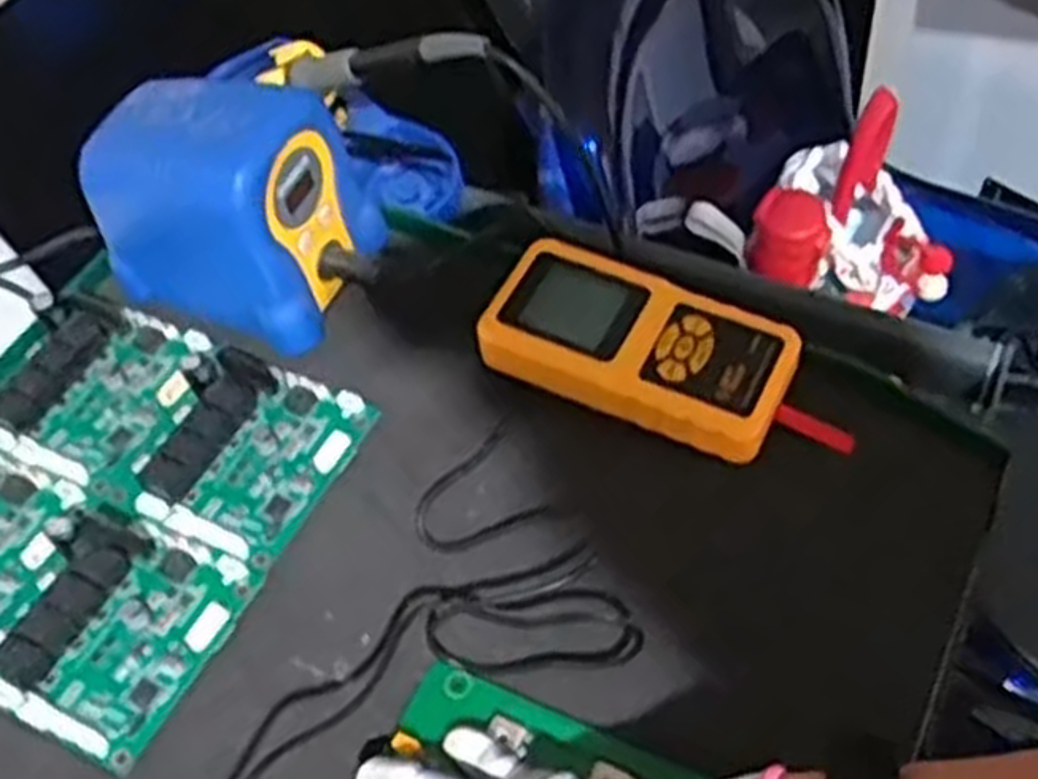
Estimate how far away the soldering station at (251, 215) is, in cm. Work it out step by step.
Edge pixels: (91, 215), (382, 215)
Actual span ≈ 14.1 cm
Apparent span = 382 - 91 = 291 px
Focal length ≈ 1170 px
Distance from the camera = focal length * actual span / apparent span = 1170 * 14.1 / 291 = 56.7 cm
